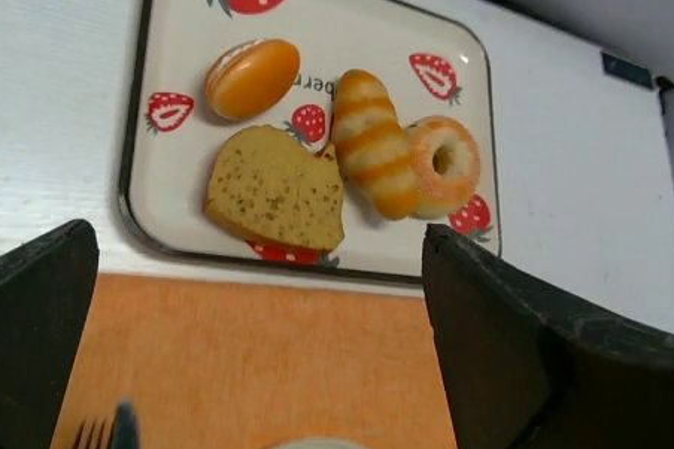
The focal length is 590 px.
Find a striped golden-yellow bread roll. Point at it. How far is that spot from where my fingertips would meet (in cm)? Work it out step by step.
Where the fingertips would meet: at (256, 235), depth: about 14.9 cm
Striped golden-yellow bread roll: at (373, 152), depth: about 46.4 cm
Forward = object depth - fingertip depth = 46.4 - 14.9 = 31.5 cm
Right of the fingertips: about 8.1 cm
Down from the fingertips: about -3.0 cm
Total distance = sqrt(forward^2 + right^2 + down^2) = sqrt(31.5^2 + 8.1^2 + (-3.0)^2) = 32.7 cm
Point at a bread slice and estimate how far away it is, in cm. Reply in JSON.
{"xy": [275, 193], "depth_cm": 43.3}
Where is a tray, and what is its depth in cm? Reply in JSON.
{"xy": [343, 26], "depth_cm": 53.7}
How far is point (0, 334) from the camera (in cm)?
10.0
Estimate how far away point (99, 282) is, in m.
0.373
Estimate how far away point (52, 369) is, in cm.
12.3
